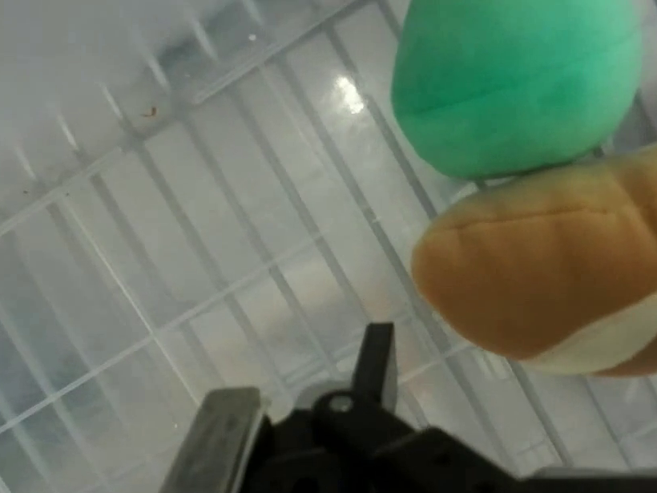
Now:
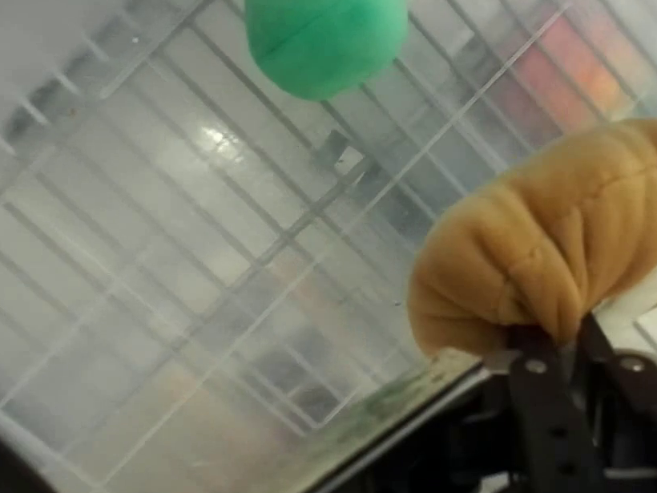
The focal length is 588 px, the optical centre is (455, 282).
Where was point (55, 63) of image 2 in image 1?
[147, 46]
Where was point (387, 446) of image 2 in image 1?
on the gripper
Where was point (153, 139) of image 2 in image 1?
[242, 169]
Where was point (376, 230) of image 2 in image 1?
[493, 363]
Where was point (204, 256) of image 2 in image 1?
[263, 333]
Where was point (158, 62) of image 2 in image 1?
[272, 69]
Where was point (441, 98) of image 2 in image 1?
hidden
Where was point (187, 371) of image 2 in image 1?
hidden
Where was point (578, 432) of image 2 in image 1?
on the gripper
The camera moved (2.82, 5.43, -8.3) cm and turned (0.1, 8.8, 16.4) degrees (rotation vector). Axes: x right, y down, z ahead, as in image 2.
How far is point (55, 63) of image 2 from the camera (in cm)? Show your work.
Same point in image 1: (147, 46)
Lens distortion: small
Corrected for the turn = (147, 46) rotated by (-0.1, -8.8, -16.4) degrees = (-41, 142)
Disparity in x = -41 - 55 = -96 px
Pixels from centre = -41 - 455 = -496 px
Depth = (focal length · move right - pixels from centre · move ahead) / disparity = (588 · 2.82 - (-496) · (-8.3)) / (-96) = (1658.16 - 4116.8) / (-96) = -2458.64 / (-96) = 25.6 cm
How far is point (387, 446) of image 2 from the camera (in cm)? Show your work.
Same point in image 1: it moves with the camera, so can't triangulate
Estimated depth ≈ 10.2 cm
